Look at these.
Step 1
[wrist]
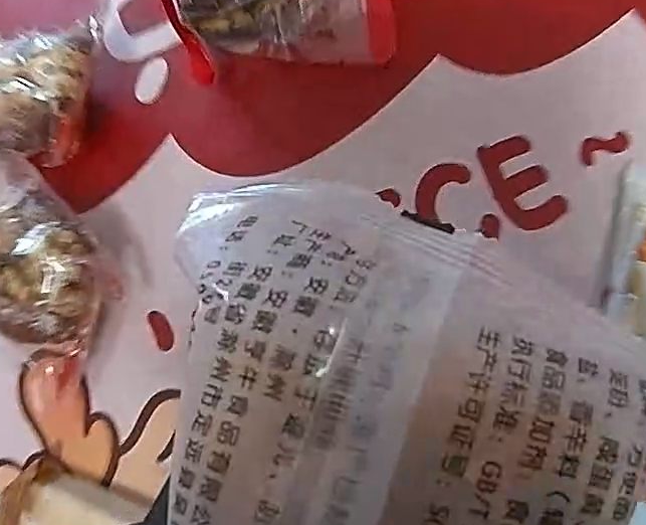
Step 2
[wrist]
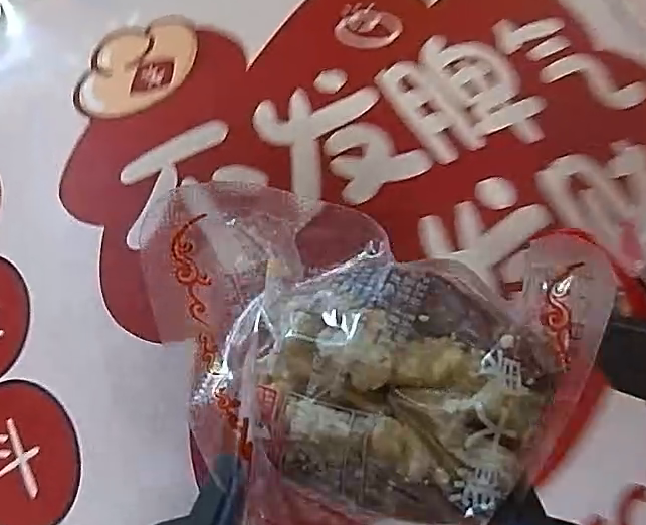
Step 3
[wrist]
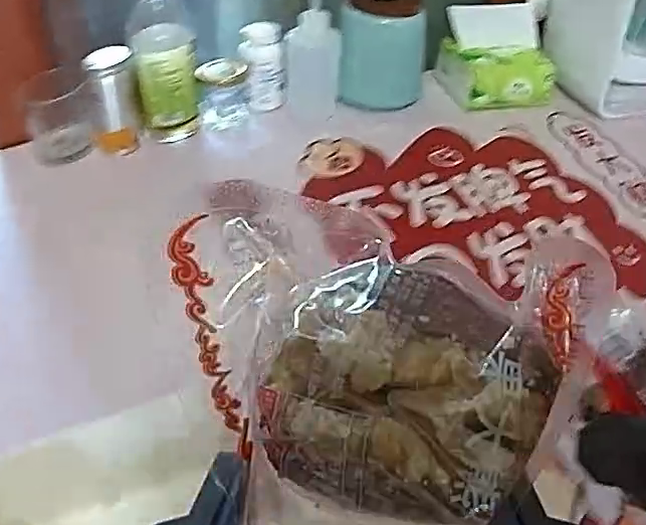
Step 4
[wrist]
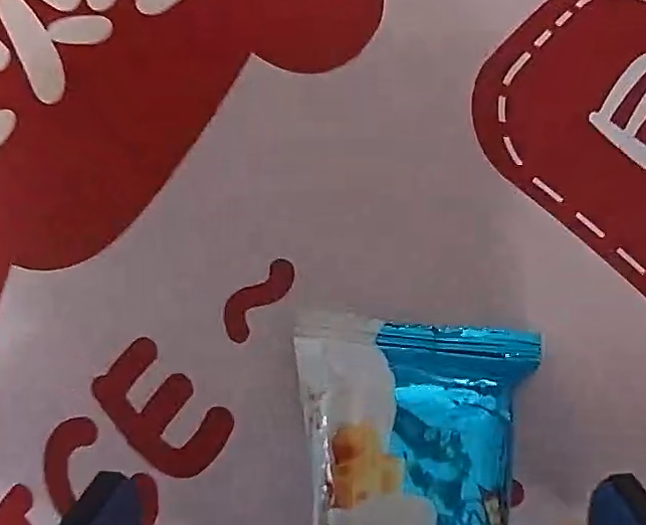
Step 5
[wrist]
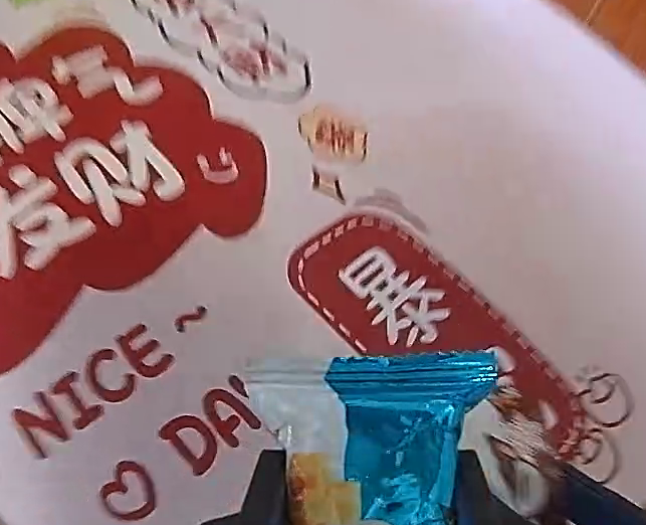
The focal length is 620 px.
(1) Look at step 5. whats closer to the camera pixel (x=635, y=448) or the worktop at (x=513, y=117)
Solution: Pixel (x=635, y=448) is closest.
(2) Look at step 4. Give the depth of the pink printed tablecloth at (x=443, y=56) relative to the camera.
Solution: Estimated at 15.4 cm.
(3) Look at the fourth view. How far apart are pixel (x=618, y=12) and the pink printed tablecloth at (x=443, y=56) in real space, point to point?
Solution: I get 5.9 cm.
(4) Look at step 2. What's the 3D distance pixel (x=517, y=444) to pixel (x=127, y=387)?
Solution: Close to 17.6 cm.
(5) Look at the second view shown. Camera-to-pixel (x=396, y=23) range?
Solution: Roughly 33.0 cm.
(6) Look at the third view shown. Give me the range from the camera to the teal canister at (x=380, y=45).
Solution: Roughly 67.5 cm.
